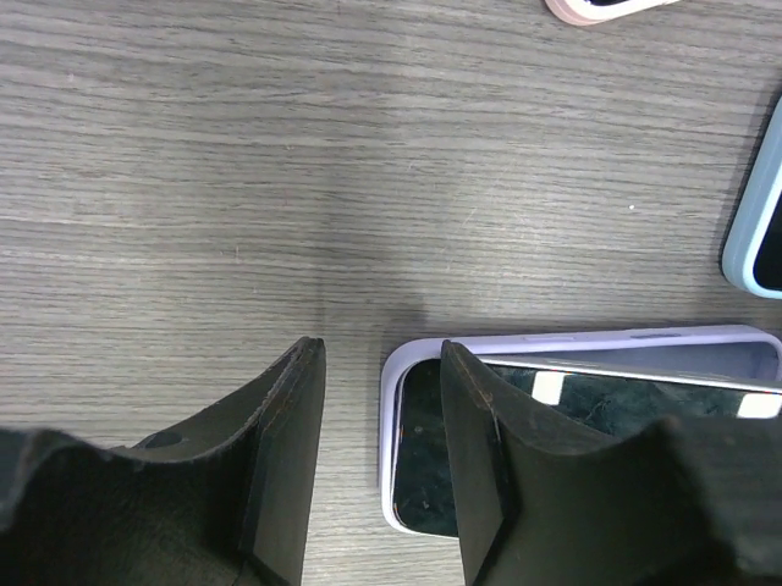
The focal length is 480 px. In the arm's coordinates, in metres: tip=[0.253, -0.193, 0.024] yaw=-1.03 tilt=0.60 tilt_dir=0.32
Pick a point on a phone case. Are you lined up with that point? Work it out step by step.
Phone case: pixel (750, 354)
Spot straight below the gripper: (376, 339)
Offset right in the image: about 0.137 m
Offset up in the image: about -0.009 m
Image right, in the arm's axes = (cos(yaw), sin(yaw)) = (cos(-1.03), sin(-1.03)) = (0.515, -0.857)
Image up, in the arm's axes = (-sin(yaw), cos(yaw)) = (0.857, 0.515)
Move = offset right * image right + offset up * image up = 0.137 * (0.515, -0.857) + (-0.009) * (0.857, 0.515) = (0.063, -0.122) m
Goal = tip + move = (0.253, -0.193) + (0.063, -0.122) = (0.316, -0.315) m
Distance to move = sqrt(0.063^2 + (-0.122)^2) = 0.137 m
Lined up (within 0.02 m)? 0.137 >= 0.02, so no
